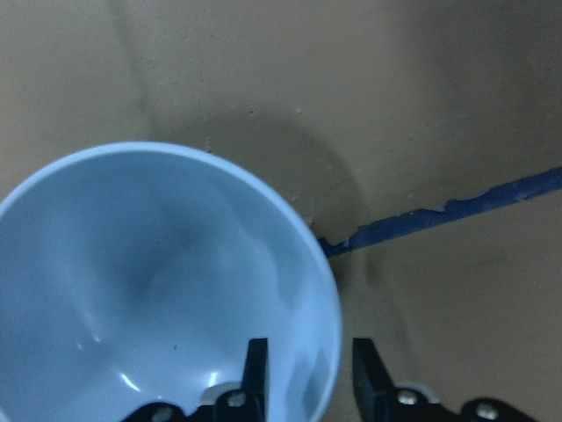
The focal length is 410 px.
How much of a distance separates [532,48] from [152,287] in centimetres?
20.2

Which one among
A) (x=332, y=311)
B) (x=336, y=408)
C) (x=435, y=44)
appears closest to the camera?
(x=332, y=311)

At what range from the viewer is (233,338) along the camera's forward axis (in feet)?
0.64

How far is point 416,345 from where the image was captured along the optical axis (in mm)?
205

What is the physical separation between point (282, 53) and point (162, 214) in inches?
3.48

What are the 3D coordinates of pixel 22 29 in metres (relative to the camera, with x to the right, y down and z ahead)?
(-0.119, -0.081, 0.183)

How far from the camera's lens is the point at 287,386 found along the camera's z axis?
17.7cm

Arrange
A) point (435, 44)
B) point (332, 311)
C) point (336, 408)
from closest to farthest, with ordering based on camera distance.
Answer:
point (332, 311), point (435, 44), point (336, 408)

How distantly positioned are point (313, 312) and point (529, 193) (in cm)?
11.5

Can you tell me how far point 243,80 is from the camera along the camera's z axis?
184mm

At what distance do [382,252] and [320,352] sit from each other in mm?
58

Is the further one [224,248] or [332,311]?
[224,248]

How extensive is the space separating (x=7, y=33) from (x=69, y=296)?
0.12 metres

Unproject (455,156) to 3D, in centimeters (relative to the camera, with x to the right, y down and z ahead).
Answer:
(7.6, -2.5, 18.8)

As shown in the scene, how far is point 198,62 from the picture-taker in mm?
183

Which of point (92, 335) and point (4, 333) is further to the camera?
point (92, 335)

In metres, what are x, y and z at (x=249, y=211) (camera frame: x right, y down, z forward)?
(-0.016, 0.001, 0.176)

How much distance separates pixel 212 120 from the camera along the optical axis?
0.19 m

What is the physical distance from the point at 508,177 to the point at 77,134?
20.0 centimetres

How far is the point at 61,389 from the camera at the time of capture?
0.17 meters

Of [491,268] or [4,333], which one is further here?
[491,268]

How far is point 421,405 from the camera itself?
107 mm

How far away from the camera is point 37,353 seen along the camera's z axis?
0.17 metres
